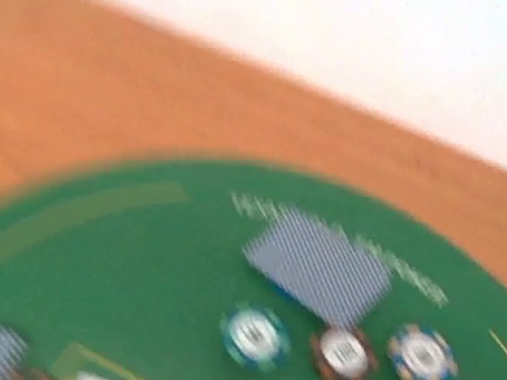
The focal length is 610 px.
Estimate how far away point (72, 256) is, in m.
0.407
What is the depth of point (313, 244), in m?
0.431
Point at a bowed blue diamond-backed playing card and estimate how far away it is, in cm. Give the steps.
Location: (309, 259)
Endpoints: (269, 228), (372, 305)
Apparent size = √((372 − 269)² + (305 − 228)²) = 129 px
Physical size ≈ 8.9 cm
Depth = focal length × physical size / apparent size = 610 × 8.9 / 129 = 42.1 cm
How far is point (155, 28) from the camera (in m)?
0.558
